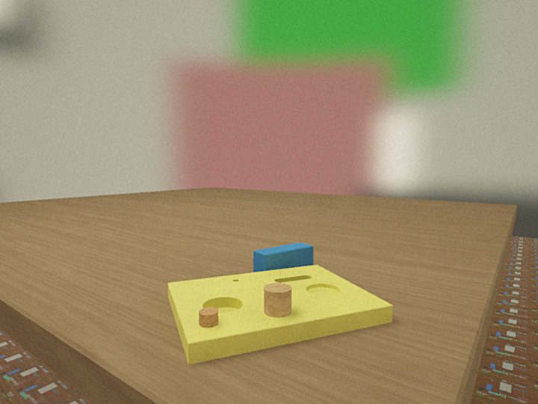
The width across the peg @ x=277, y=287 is 2 centimetres.
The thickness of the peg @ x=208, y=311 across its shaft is 1 centimetre.
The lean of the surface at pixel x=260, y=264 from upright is 0 degrees.
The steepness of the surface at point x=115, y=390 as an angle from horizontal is 90 degrees.
